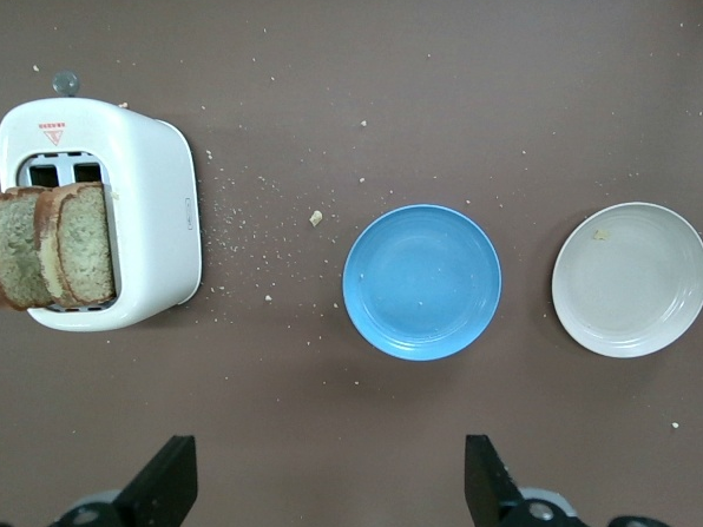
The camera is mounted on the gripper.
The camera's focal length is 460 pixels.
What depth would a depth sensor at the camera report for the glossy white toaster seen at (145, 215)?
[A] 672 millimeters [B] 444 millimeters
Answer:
B
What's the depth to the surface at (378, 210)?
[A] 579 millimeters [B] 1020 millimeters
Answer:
A
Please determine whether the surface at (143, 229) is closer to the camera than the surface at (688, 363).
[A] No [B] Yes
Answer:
B
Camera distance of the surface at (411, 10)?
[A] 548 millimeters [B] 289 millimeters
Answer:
A
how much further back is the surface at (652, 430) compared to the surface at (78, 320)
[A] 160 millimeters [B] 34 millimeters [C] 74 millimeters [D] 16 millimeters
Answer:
A
